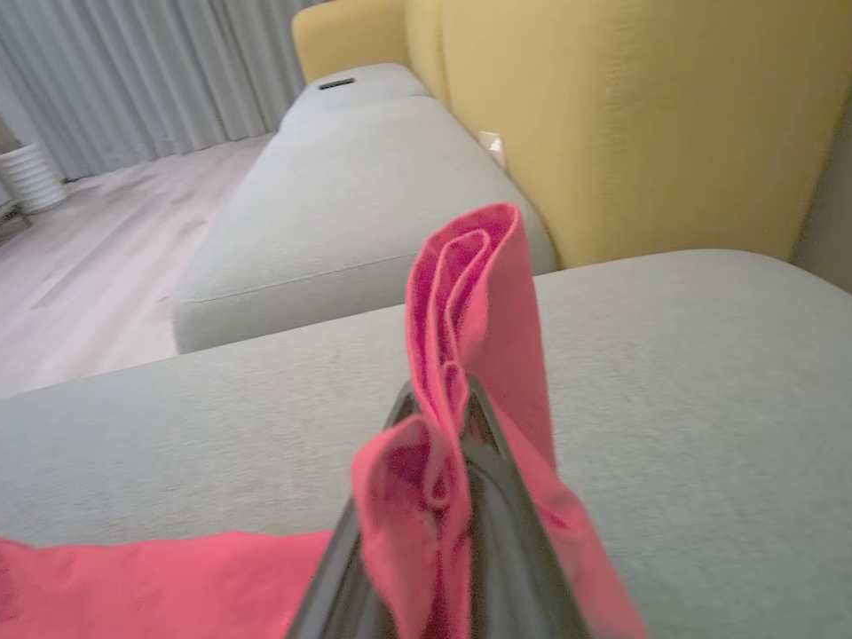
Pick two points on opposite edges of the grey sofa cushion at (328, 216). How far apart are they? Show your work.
Real size ≈ 50.0 cm
Endpoints: (200, 245), (506, 177)
Size in pixels = √((506 - 200)² + (245 - 177)²) = 313 px
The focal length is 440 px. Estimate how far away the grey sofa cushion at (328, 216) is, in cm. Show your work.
Depth = focal length × real size / size in pixels = 440 × 50.0 / 313 = 70.3 cm
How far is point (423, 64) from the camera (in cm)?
171.4
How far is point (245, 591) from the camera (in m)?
0.193
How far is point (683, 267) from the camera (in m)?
0.404
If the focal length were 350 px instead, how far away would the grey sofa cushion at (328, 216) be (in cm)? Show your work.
Depth = focal length × real size / size in pixels = 350 × 50.0 / 313 = 55.9 cm
